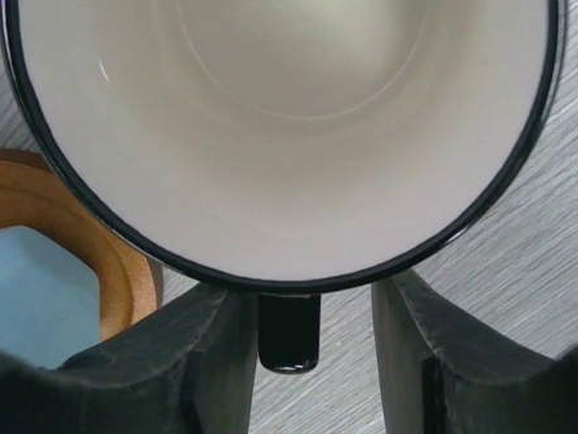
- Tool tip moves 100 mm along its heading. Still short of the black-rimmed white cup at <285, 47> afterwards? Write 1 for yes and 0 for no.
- 0
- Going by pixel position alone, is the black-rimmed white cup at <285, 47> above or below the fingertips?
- above
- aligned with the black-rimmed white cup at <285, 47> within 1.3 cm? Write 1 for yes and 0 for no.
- 0
